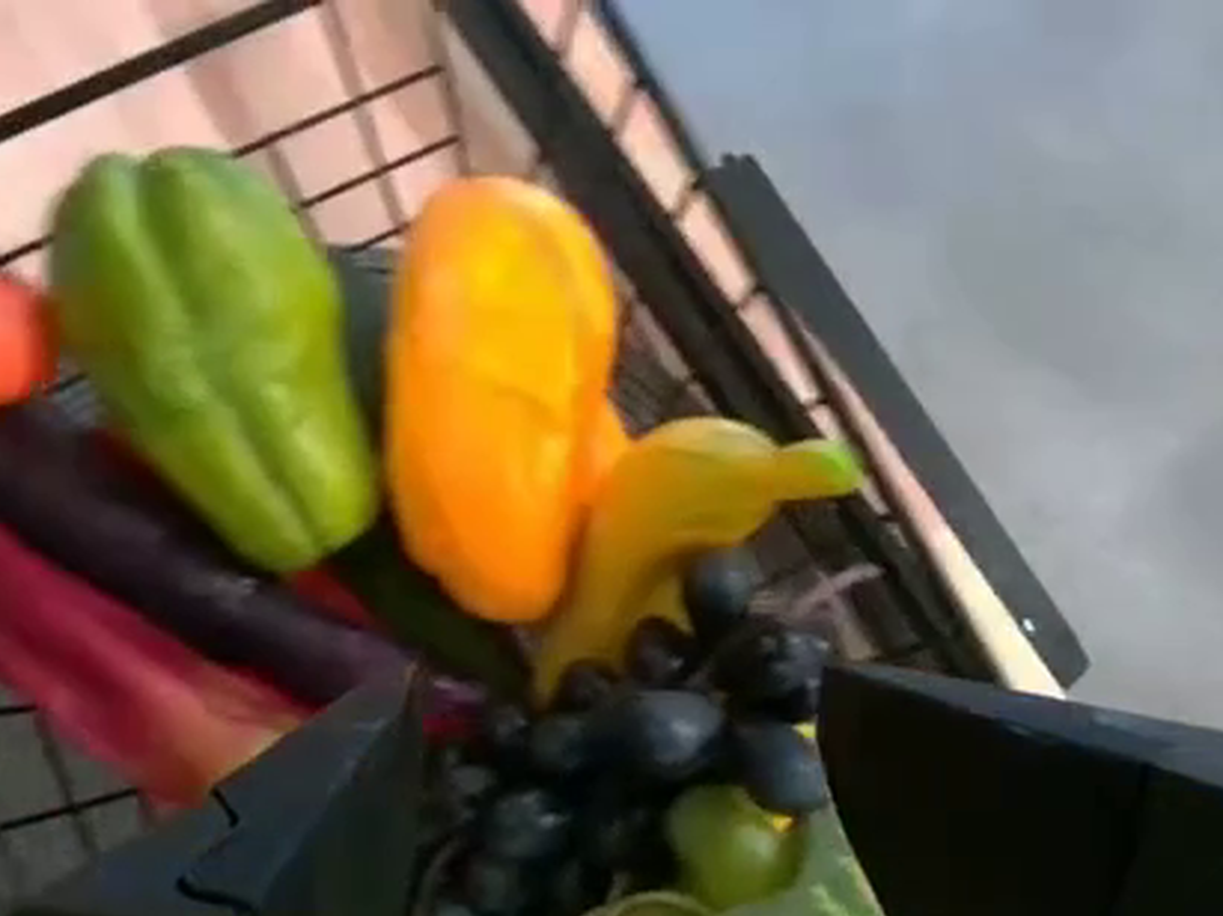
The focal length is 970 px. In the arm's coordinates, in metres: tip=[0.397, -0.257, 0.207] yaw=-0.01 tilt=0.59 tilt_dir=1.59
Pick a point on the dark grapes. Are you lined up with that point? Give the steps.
Dark grapes: pixel (626, 756)
Spot straight below the gripper: (595, 733)
Offset right in the image ≈ 0.006 m
Offset up in the image ≈ -0.005 m
Image right, in the arm's axes = (cos(yaw), sin(yaw)) = (cos(-0.01), sin(-0.01)) = (1.000, -0.010)
Image up, in the arm's axes = (-sin(yaw), cos(yaw)) = (0.010, 1.000)
Move = offset right × image right + offset up × image up = 0.006 × (1.000, -0.010) + (-0.005) × (0.010, 1.000) = (0.006, -0.005) m
New position = tip + move = (0.397, -0.257) + (0.006, -0.005) = (0.403, -0.262) m
Length of the move = √(0.006² + (-0.005)²) = 0.008 m
Lined up (within 0.02 m)? 0.008 < 0.02, so yes
